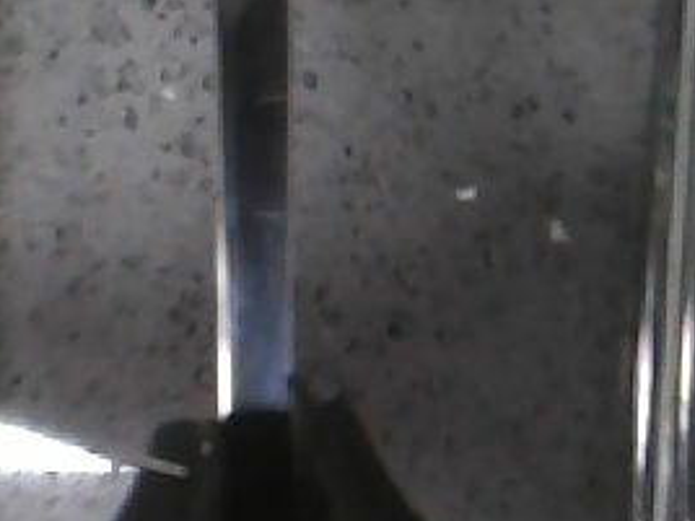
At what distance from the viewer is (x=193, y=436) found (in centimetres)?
11.0

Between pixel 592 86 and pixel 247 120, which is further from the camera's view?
pixel 592 86

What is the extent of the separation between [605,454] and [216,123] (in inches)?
2.89

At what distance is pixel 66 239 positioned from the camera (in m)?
0.18

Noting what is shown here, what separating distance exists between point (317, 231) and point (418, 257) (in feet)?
0.05

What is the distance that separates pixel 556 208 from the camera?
0.611ft

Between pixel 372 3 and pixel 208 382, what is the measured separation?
5.9 cm

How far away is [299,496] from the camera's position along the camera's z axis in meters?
0.10

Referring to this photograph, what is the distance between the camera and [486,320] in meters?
0.19

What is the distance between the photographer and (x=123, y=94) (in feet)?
0.59

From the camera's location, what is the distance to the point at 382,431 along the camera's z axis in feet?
0.62

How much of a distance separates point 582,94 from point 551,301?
0.03m

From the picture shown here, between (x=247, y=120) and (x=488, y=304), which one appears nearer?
(x=247, y=120)

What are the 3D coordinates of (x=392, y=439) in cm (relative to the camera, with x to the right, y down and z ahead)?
(0.6, 2.6, 18.8)

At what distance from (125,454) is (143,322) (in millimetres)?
19

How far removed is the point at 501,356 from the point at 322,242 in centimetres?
3.1

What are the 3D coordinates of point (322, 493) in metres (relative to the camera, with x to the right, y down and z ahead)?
(-0.002, 0.017, 0.097)

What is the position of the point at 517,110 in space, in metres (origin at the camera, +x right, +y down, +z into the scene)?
(0.024, -0.022, 0.184)

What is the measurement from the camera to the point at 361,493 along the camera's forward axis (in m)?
0.10

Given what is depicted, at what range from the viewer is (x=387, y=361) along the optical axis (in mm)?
187

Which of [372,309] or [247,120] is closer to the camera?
[247,120]
